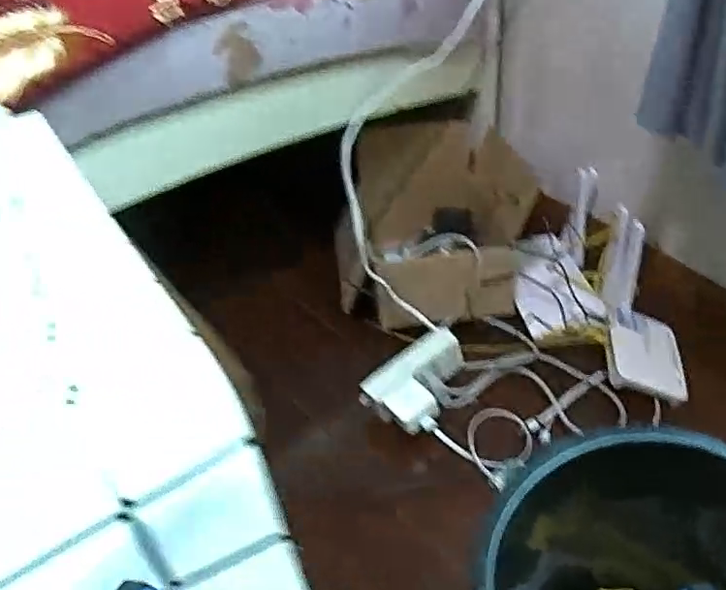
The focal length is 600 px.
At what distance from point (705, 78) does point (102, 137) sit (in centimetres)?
67.7

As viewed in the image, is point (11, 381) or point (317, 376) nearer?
point (11, 381)

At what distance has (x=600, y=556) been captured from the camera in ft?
1.441

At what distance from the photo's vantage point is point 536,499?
0.356m

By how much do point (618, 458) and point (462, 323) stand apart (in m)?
0.484

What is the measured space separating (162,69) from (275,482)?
50.5 centimetres

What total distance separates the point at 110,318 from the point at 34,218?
0.432ft

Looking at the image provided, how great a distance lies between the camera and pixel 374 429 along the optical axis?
71.3cm

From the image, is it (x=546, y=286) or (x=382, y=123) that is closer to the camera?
(x=546, y=286)

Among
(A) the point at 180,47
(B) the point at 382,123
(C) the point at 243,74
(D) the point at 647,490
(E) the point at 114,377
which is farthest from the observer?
(B) the point at 382,123

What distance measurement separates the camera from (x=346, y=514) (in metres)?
0.613

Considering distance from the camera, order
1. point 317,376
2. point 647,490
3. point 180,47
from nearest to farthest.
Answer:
point 647,490 → point 180,47 → point 317,376

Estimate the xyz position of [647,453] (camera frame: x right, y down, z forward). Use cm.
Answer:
(19.6, 10.4, 36.5)

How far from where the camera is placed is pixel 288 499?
63.8cm

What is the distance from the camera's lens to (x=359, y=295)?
93.5 centimetres

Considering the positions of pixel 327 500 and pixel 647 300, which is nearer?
pixel 327 500

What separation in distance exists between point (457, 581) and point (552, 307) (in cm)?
43.8

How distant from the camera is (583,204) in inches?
35.55

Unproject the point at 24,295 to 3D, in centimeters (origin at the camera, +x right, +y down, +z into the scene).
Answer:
(-12.9, -0.6, 20.2)

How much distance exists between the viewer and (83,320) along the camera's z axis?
0.179m

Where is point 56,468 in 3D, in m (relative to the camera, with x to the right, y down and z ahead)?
(-0.079, 0.040, 0.132)

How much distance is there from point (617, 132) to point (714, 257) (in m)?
0.242

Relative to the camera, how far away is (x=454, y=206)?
1026 mm
